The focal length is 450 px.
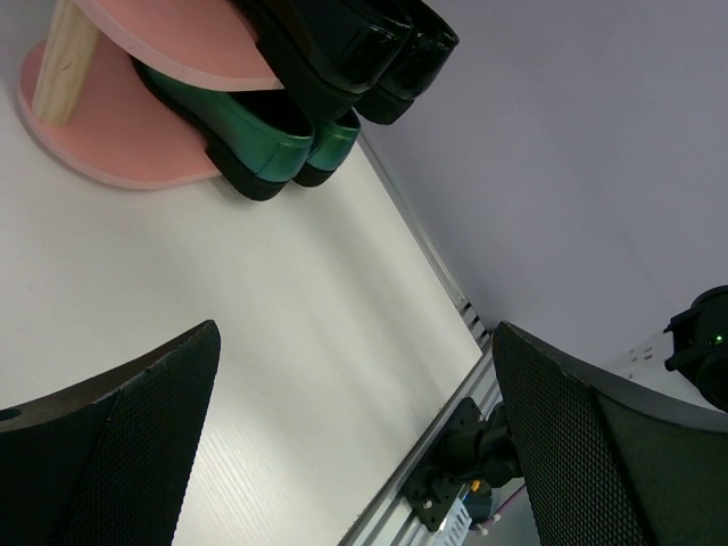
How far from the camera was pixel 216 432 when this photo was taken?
0.427 meters

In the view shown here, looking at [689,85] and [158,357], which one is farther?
[689,85]

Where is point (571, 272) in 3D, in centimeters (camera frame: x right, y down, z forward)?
(34.3, -0.5, 73.8)

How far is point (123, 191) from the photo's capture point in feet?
1.490

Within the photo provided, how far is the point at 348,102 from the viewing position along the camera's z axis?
38.6 cm

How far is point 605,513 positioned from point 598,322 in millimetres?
750

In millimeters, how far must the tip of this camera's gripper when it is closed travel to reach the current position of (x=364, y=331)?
457

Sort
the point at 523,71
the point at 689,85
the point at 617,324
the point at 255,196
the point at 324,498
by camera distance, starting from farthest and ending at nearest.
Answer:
the point at 617,324, the point at 523,71, the point at 689,85, the point at 255,196, the point at 324,498

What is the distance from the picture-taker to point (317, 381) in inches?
20.65

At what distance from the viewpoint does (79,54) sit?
346 mm

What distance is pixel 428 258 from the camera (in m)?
0.780

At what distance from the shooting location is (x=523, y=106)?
26.80 inches

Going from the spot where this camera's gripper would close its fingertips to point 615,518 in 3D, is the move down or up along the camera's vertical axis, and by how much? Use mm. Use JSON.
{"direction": "down", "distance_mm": 26}

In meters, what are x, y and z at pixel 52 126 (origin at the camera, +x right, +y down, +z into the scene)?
(-0.288, -0.137, 0.407)

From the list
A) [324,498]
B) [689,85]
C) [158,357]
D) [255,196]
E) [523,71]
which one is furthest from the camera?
[523,71]

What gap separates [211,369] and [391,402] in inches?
18.75

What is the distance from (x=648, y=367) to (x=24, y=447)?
43.9 cm

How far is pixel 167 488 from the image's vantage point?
4.26 inches

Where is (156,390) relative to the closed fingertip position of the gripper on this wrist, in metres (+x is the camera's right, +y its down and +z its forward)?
(-0.045, 0.008, -0.047)

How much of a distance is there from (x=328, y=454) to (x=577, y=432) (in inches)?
17.54

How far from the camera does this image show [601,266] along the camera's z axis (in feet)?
2.325

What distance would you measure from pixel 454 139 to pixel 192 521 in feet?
2.159

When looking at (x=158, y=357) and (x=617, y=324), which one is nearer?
(x=158, y=357)

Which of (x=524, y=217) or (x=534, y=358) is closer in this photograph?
(x=534, y=358)

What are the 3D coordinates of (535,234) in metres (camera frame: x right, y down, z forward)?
(0.285, -0.068, 0.748)

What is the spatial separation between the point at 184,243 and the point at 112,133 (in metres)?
0.129

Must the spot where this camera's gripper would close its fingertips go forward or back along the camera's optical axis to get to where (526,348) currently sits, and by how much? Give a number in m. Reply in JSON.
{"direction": "back", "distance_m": 0.027}
